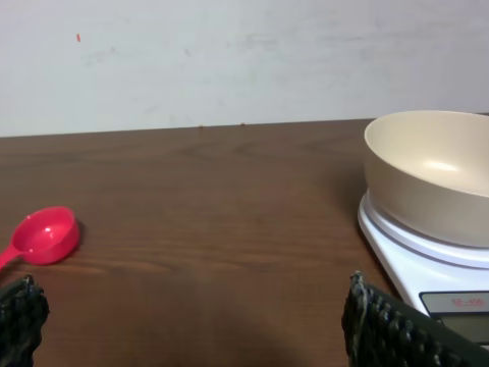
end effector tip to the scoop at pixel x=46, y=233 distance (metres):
0.308
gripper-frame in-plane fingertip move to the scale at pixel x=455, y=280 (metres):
right by 0.210, down by 0.114
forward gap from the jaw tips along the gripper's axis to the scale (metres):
0.133
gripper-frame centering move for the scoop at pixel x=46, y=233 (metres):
left by 0.163, down by 0.133
